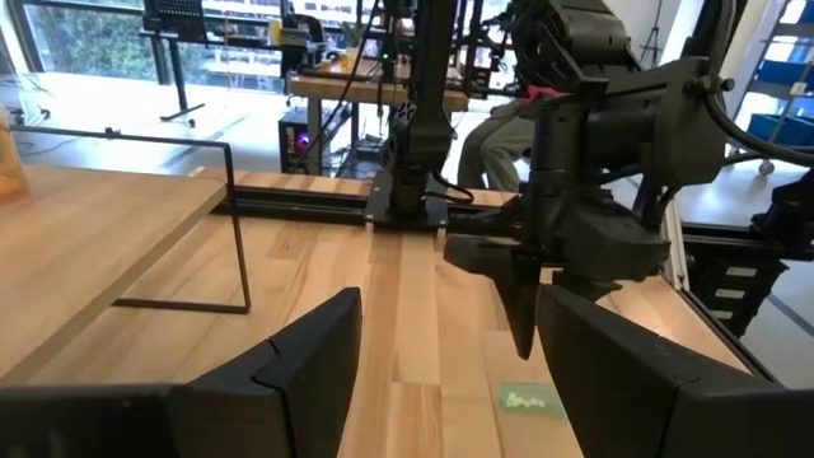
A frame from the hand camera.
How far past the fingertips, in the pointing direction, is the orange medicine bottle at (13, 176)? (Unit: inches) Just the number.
7.9
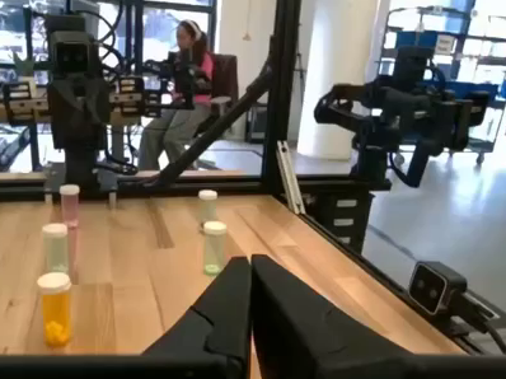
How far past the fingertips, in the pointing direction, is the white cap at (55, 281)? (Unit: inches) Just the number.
8.2
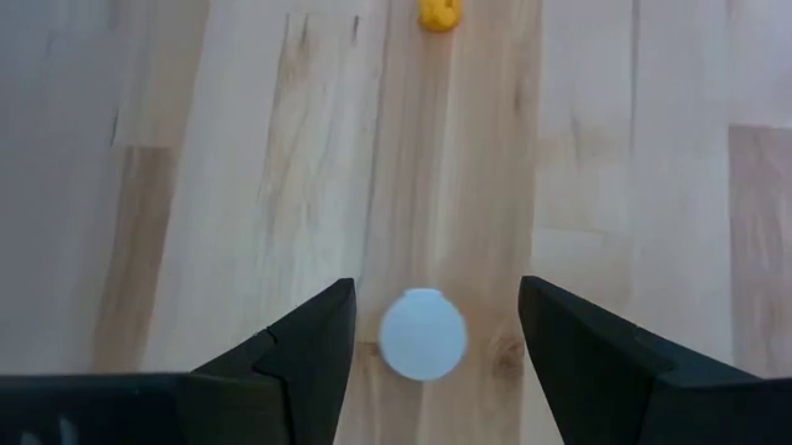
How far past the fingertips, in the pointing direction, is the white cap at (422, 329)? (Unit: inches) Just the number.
0.3
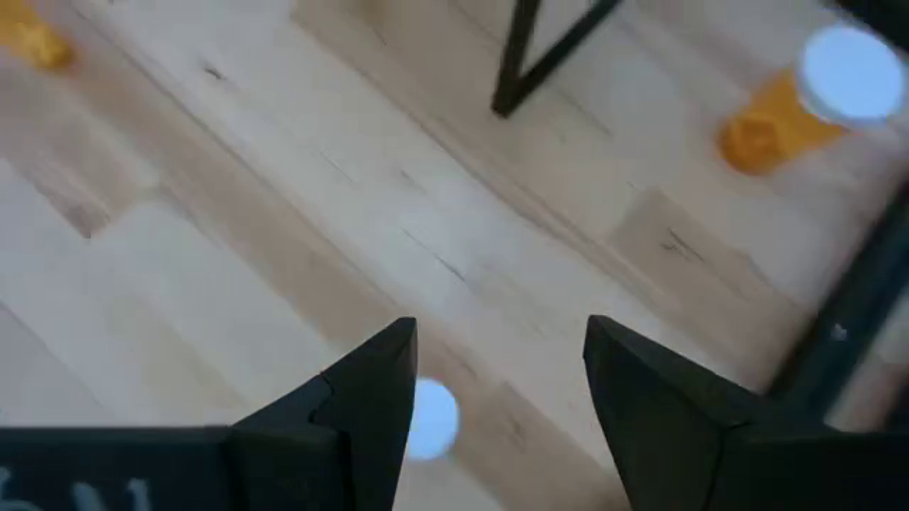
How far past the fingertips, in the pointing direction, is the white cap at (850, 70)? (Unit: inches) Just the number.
4.7
